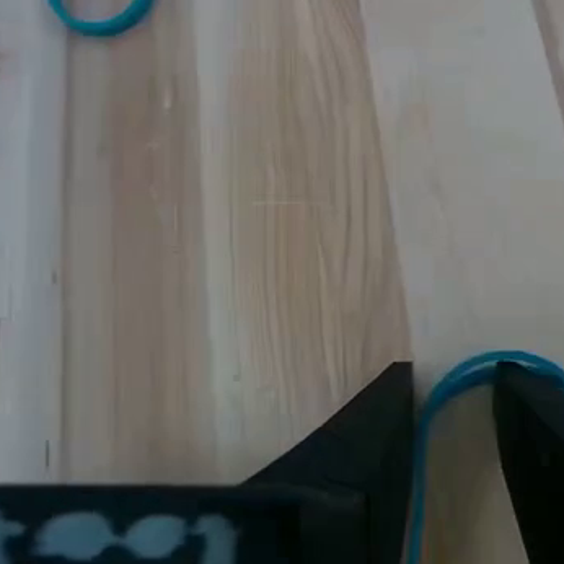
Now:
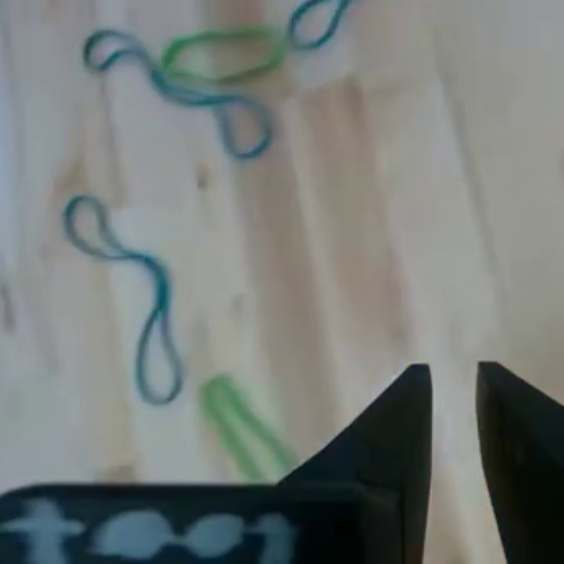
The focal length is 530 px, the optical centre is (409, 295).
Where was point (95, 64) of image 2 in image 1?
out of view
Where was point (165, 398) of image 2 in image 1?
out of view
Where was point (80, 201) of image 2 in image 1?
out of view
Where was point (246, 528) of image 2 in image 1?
on the gripper
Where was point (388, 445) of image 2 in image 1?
on the gripper
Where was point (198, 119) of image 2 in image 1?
out of view
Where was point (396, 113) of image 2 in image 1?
out of view
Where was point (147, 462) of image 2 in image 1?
out of view
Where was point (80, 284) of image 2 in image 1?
out of view
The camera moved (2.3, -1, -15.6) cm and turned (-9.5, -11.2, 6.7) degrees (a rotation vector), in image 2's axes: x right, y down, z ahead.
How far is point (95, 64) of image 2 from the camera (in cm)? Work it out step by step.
Match in image 1: out of view, so can't triangulate
Depth by eye ≈ 32.4 cm
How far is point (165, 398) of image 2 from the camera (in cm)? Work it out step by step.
Match in image 1: out of view, so can't triangulate
Depth by eye ≈ 29.5 cm
